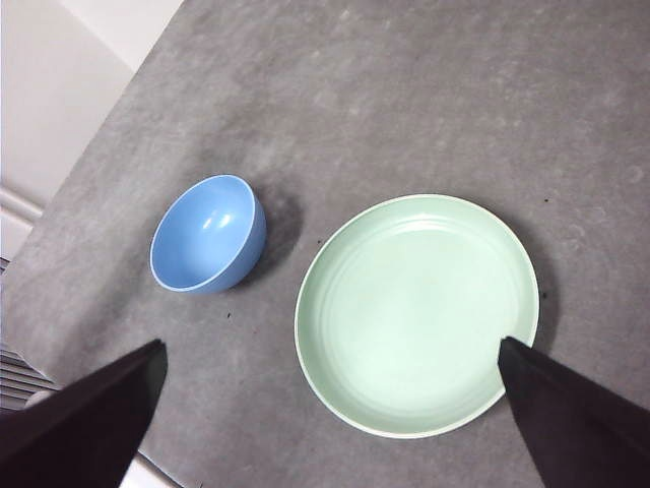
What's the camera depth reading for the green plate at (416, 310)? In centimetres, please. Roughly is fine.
38
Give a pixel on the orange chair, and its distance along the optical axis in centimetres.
no orange chair in this image
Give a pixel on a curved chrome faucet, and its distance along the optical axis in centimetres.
curved chrome faucet not visible
